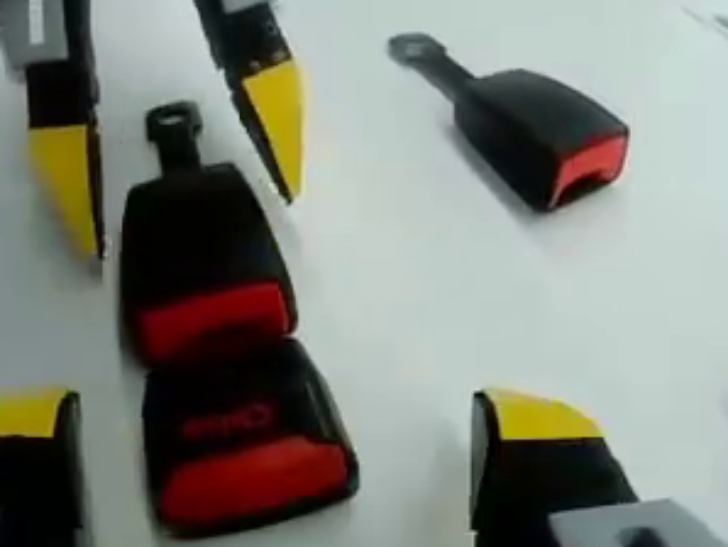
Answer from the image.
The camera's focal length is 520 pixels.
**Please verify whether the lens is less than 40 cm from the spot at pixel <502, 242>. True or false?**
True.

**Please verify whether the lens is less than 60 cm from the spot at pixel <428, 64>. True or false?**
True.

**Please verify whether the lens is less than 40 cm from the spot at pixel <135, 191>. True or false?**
True.

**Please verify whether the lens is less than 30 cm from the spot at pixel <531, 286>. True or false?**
True.

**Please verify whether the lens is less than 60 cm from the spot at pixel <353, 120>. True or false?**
True.

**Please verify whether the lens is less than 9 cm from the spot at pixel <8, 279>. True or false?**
False.

